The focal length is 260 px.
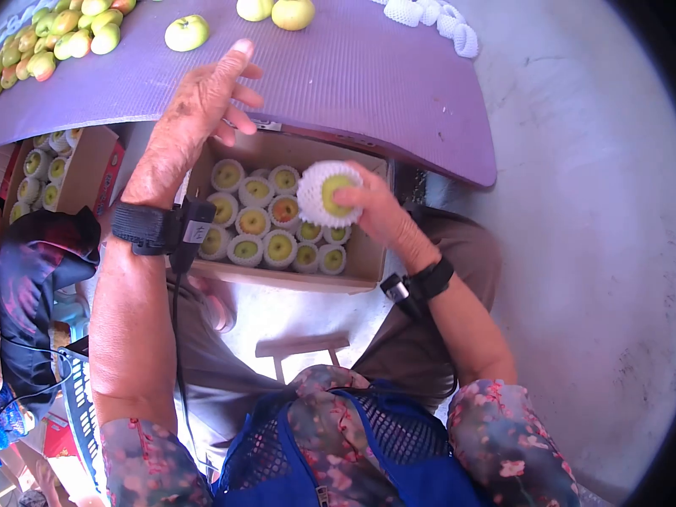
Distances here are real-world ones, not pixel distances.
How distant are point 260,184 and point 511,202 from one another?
53.5cm

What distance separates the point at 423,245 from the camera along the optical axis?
0.967 feet

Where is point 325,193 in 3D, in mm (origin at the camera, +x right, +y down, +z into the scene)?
(-13, -66, 282)

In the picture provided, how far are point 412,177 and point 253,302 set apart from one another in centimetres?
57.7

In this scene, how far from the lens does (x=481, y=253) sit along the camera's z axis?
0.337 m

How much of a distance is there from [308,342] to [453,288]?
50.7 centimetres

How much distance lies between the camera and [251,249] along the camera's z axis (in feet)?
1.800

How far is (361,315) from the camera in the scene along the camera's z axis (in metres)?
0.765

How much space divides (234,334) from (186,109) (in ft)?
2.061

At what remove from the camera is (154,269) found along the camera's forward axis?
0.162 metres

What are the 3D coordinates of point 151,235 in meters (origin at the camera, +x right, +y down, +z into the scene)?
(-0.126, -0.013, 0.143)

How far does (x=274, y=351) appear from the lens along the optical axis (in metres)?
0.656

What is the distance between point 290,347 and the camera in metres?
0.673

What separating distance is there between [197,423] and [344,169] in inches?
13.78

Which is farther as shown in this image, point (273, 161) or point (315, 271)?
point (315, 271)

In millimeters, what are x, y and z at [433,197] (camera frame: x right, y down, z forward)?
(242, -141, 614)

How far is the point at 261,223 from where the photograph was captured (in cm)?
57.6

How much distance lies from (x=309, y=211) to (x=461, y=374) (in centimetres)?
28.7

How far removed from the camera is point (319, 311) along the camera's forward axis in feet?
2.369
